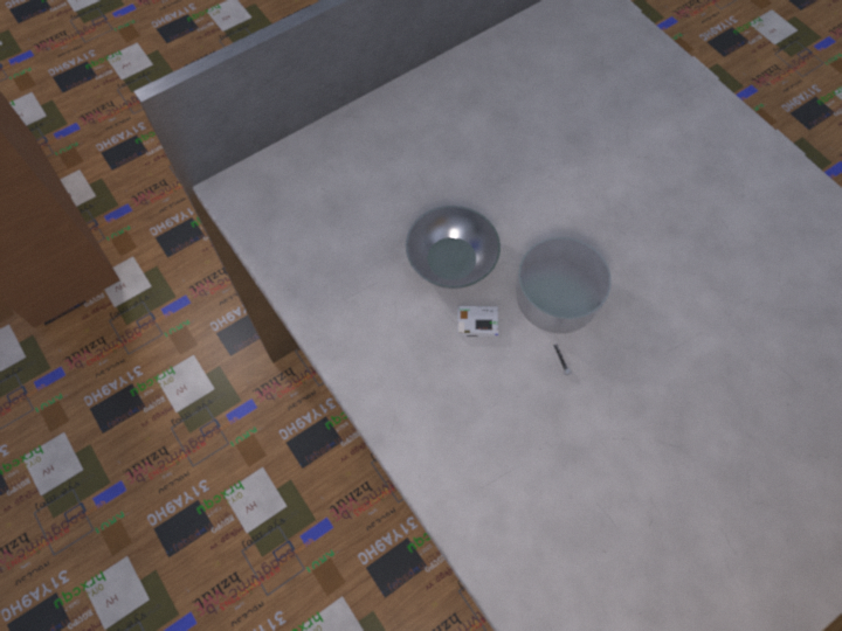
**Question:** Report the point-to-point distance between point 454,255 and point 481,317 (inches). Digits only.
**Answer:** 4.1

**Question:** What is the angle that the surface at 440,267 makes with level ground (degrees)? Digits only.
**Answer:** 1

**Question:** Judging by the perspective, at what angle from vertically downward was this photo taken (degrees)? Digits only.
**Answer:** 25

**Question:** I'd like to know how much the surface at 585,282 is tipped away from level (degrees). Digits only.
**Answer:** 1

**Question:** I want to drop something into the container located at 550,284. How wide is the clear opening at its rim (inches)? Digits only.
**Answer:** 4.4

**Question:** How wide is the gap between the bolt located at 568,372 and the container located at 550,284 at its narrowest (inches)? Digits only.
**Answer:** 0.6

